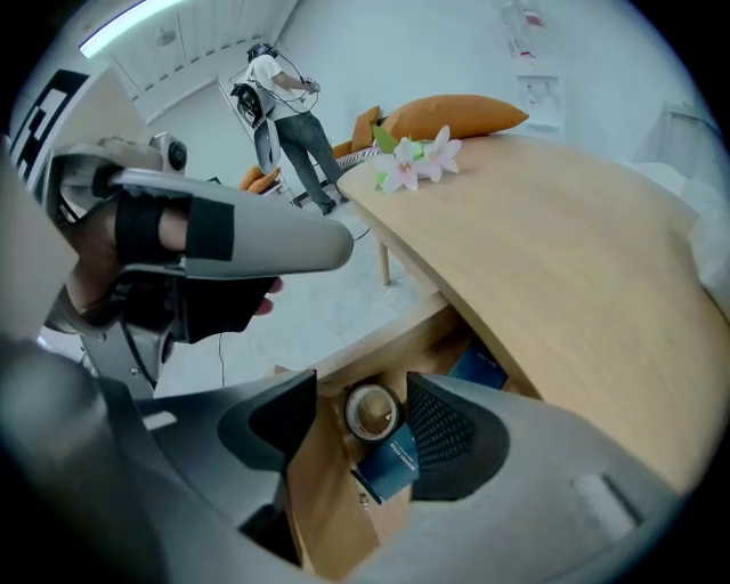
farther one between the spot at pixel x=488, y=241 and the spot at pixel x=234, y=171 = the spot at pixel x=234, y=171
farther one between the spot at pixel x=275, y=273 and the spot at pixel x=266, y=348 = the spot at pixel x=266, y=348
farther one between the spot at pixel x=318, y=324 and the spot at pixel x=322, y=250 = the spot at pixel x=318, y=324
